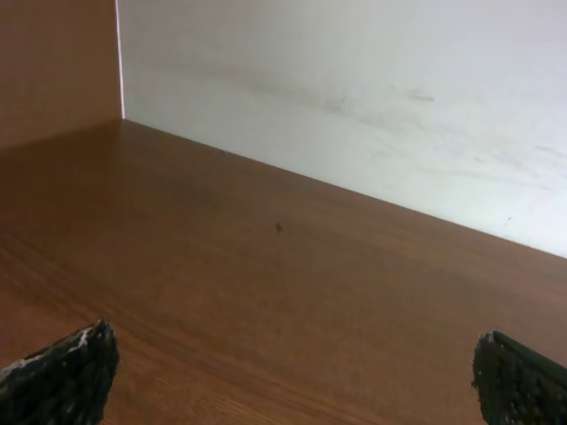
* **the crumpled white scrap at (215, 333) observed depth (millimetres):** No crumpled white scrap visible.
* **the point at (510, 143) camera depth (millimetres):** 524
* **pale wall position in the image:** (421, 108)
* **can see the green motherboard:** No.
